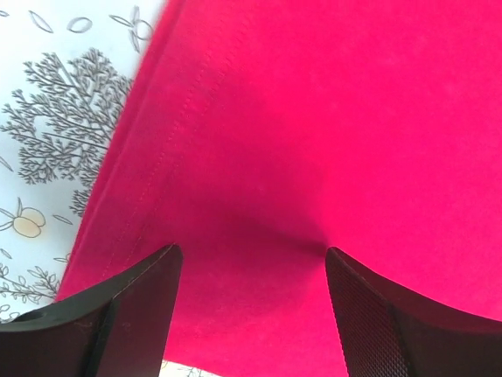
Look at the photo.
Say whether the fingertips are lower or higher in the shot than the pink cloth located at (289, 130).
In the shot, the fingertips appear lower than the pink cloth located at (289, 130).
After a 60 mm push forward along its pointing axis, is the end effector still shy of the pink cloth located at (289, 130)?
Nope.
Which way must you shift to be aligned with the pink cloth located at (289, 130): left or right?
Pretty sure it's right.
